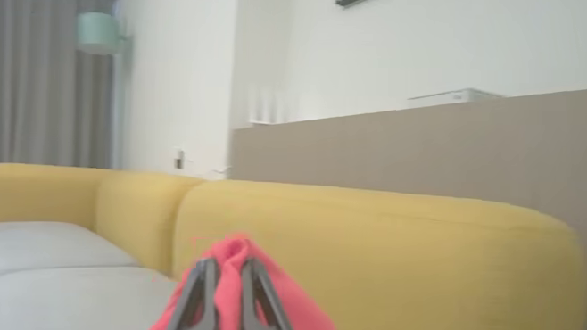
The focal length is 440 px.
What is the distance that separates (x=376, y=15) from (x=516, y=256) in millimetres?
1182

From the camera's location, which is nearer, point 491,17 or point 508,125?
point 508,125

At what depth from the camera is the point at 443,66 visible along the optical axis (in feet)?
4.631

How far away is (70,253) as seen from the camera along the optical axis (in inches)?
57.76

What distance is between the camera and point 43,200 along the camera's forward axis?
2.288 m

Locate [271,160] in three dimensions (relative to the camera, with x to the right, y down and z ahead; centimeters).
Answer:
(-8.0, -1.3, 158.8)

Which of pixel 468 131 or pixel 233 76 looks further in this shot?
pixel 233 76

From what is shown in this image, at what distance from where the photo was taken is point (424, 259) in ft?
2.280

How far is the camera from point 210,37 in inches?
80.57

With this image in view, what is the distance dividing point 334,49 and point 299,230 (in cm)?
103.7

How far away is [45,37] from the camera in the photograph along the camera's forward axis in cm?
312.6

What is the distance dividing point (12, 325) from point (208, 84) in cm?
144.7

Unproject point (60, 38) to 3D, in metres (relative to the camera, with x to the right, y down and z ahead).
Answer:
(-1.728, -0.951, 3.187)

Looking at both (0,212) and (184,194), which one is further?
(0,212)

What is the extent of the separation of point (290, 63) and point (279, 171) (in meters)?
0.657

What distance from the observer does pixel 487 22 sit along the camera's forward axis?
132.3cm

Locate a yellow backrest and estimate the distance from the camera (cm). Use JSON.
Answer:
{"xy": [385, 252], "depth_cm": 75.1}

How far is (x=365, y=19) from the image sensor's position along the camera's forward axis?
168.5cm
